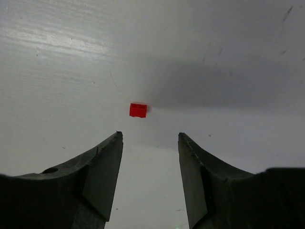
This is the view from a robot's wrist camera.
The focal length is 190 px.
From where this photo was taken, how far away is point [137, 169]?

23.2 centimeters

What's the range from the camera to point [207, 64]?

15.5 centimeters

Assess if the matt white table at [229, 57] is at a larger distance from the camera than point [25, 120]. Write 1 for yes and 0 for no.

0

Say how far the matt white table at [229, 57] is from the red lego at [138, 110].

9.0 centimeters

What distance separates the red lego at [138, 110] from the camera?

17.5 centimeters

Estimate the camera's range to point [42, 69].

15.7 centimeters

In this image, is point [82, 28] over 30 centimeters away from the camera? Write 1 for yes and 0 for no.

0

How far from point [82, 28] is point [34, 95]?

8.0 centimeters

